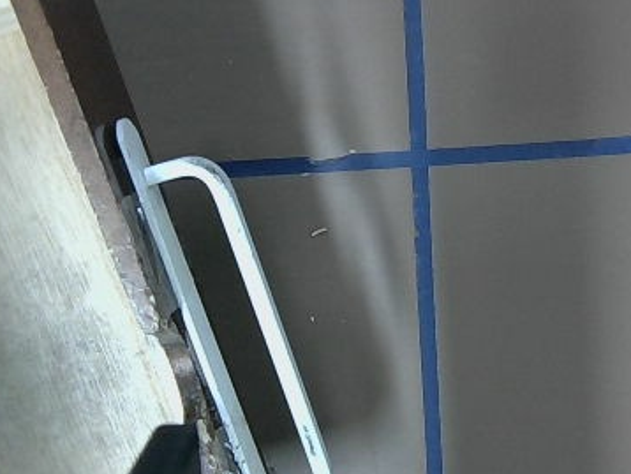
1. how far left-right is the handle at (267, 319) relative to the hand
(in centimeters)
left: 6.5
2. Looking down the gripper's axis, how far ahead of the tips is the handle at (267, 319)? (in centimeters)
17.3
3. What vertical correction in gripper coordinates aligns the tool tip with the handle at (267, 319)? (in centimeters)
down: 3.2
